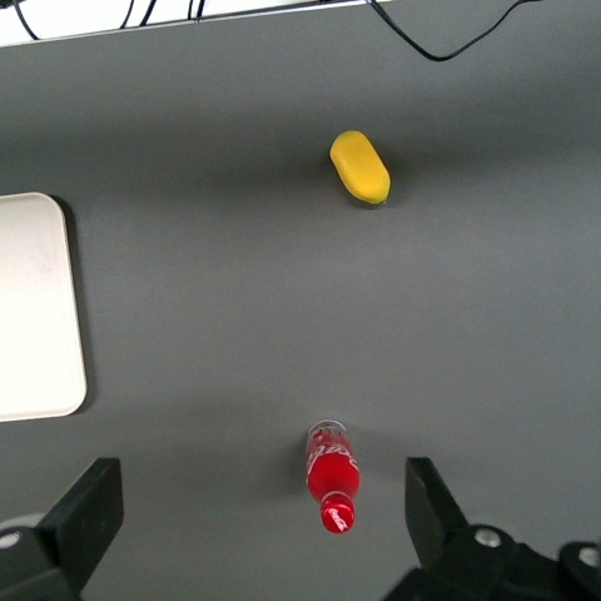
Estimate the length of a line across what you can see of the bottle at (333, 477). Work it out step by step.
Actual size ≈ 4.7 cm
Edges: (307, 477), (358, 477)
Apparent size = 358 - 307 = 51 px
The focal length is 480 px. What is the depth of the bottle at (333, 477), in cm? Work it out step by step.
Distance = focal length · actual size / apparent size = 480 · 4.7 / 51 = 44.2 cm
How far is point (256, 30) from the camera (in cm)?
55.2
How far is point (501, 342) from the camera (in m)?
0.563
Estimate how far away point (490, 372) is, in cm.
56.5
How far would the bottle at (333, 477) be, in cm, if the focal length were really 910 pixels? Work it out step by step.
Distance = focal length · actual size / apparent size = 910 · 4.7 / 51 = 83.9 cm
